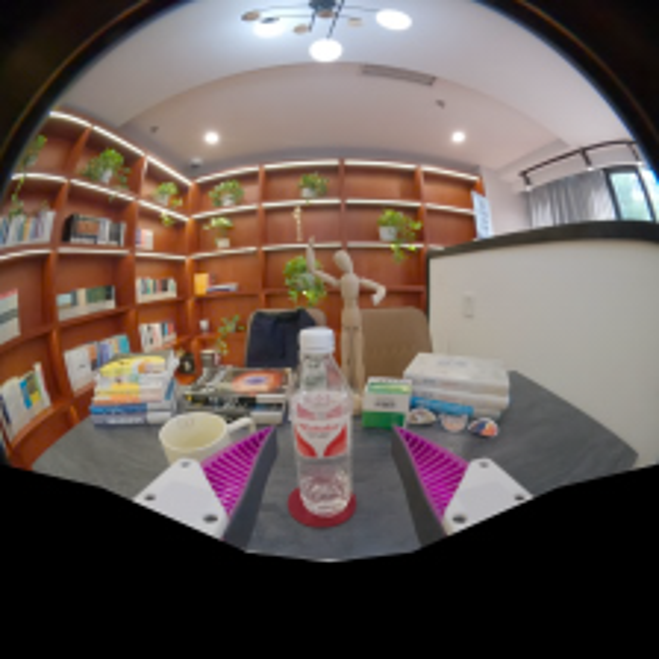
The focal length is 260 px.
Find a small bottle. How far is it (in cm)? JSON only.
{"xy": [322, 401], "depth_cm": 22.0}
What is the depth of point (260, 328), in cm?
113.0
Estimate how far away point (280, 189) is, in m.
2.31
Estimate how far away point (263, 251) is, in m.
2.31
